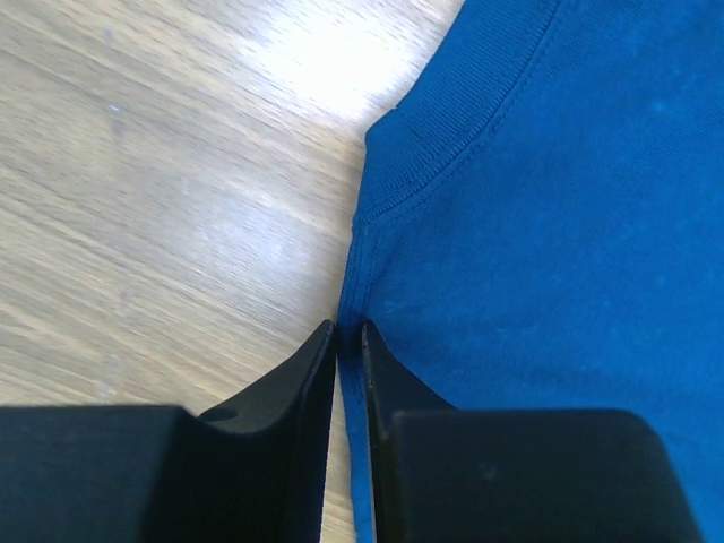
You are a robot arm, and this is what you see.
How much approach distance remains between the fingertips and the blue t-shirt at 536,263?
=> 15 millimeters
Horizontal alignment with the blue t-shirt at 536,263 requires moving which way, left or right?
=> right
